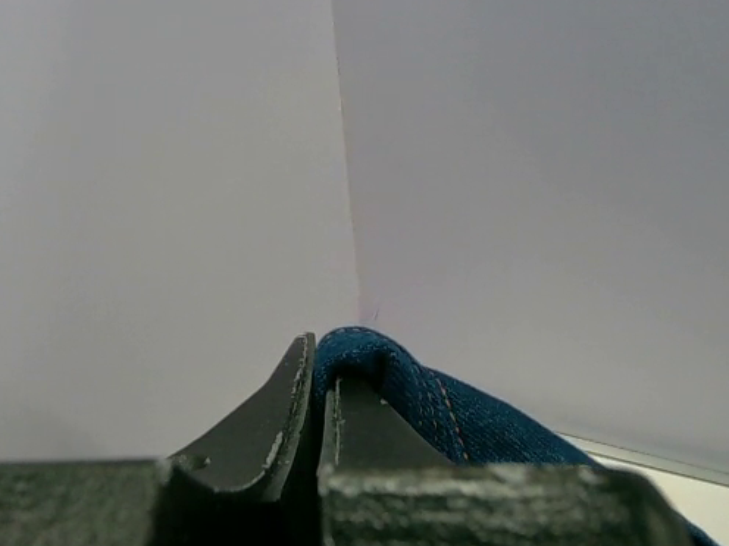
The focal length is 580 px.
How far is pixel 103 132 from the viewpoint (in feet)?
1.333

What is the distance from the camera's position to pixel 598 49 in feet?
1.999

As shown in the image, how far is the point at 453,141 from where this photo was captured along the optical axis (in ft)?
2.388

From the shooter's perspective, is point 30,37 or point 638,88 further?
point 638,88

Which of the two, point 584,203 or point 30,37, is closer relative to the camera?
point 30,37

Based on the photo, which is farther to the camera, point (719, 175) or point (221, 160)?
point (719, 175)

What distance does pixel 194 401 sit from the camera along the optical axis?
54.0 cm

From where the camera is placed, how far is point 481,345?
2.920 ft

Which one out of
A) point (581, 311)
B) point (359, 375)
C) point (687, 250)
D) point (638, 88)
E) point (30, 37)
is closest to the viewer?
point (359, 375)

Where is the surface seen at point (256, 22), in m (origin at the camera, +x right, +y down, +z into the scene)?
(-0.104, -0.241, 0.556)

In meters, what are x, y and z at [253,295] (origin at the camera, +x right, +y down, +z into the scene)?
(-0.119, 0.024, 0.615)

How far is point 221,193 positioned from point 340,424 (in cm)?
47.3

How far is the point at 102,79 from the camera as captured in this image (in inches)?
15.72

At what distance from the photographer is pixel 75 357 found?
411mm

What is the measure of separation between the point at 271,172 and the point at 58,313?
11.14 inches

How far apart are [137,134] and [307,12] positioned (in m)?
0.297

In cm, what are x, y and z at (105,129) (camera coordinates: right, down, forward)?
(-18.5, -10.2, 40.7)

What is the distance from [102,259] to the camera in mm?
417

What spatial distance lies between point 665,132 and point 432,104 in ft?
0.854

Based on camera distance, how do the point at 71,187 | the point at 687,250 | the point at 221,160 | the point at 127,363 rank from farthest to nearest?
the point at 687,250, the point at 221,160, the point at 127,363, the point at 71,187

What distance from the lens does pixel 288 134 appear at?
639 mm

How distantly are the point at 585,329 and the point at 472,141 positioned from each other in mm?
309

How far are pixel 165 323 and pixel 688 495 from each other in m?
0.742
